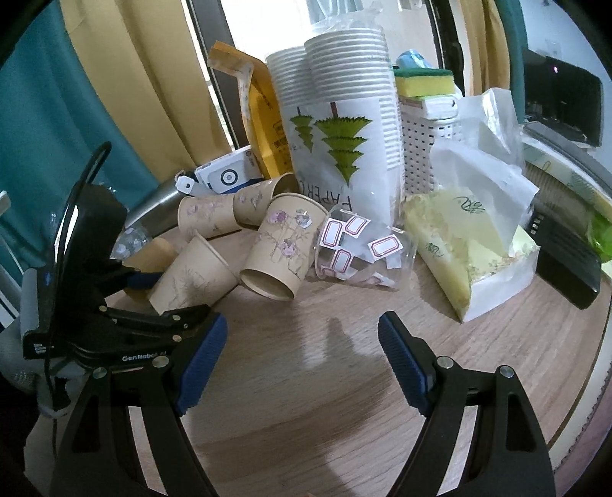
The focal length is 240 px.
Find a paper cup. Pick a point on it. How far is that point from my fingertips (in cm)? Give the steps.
Where the fingertips would meet: pixel (304, 316), depth: about 12.9 cm
Paper cup: pixel (281, 256), depth: about 19.2 cm
Forward = object depth - fingertip depth = 19.2 - 12.9 = 6.3 cm
Right of the fingertips: about -1.8 cm
Down from the fingertips: about -3.2 cm
Straight-line distance = sqrt(forward^2 + right^2 + down^2) = sqrt(6.3^2 + (-1.8)^2 + (-3.2)^2) = 7.3 cm
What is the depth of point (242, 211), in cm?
29.6
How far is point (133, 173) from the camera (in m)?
0.351
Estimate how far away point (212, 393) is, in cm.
16.2
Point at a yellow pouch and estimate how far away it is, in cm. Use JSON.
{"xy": [262, 121], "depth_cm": 27.1}
